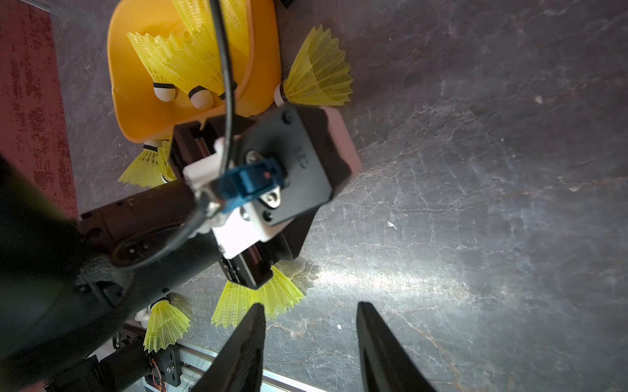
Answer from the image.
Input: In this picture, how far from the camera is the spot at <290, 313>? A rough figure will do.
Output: About 28 centimeters
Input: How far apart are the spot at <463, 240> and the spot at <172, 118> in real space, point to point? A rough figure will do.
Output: About 41 centimeters
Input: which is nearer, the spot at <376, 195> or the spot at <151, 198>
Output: The spot at <151, 198>
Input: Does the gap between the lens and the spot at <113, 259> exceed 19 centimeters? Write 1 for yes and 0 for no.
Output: 0
